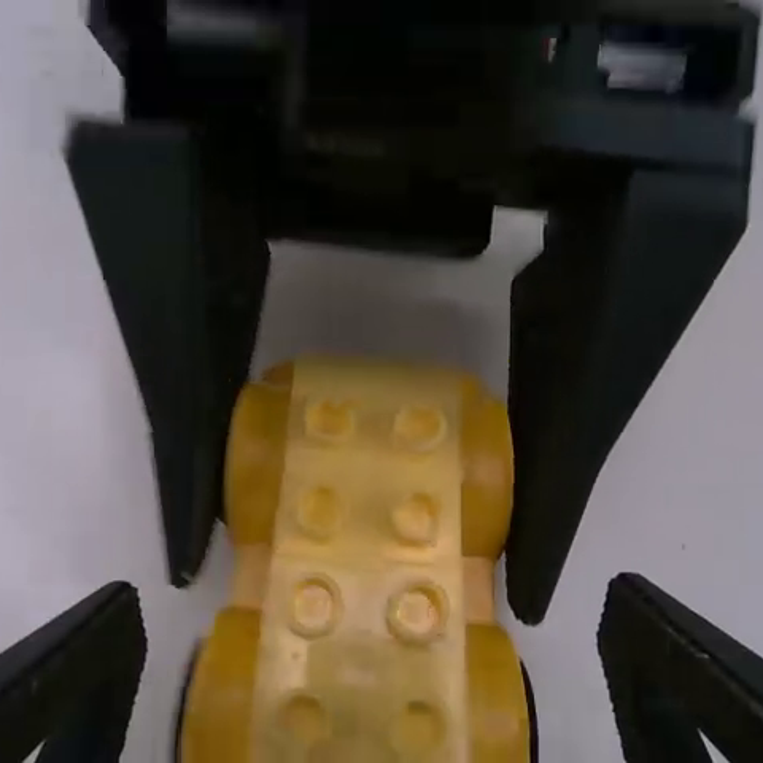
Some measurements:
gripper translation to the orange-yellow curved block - left: 0.3 cm, down: 0.8 cm, forward: 0.1 cm
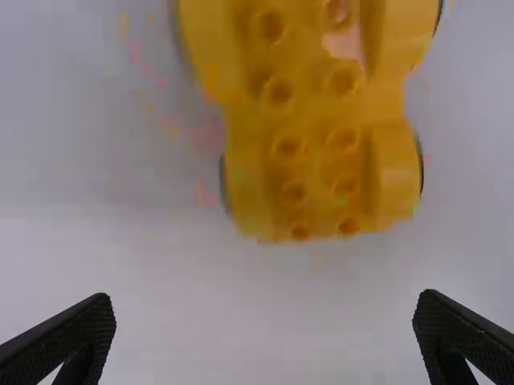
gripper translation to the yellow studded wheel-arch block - right: 1.0 cm, up: 6.5 cm, forward: 1.5 cm
